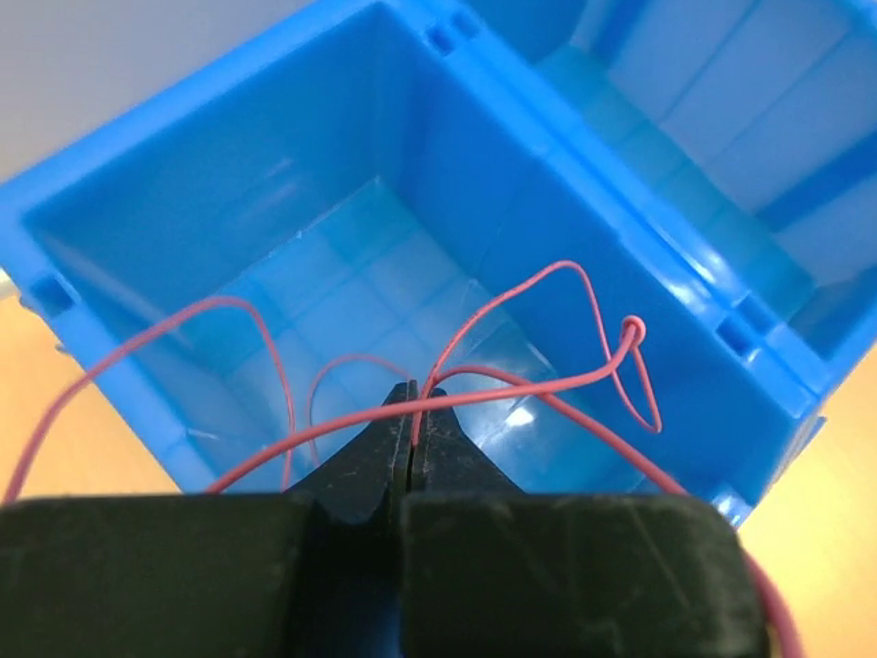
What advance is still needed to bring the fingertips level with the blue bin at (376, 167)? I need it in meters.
0.152 m.
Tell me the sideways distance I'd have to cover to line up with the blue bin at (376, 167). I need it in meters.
Left by 0.027 m.
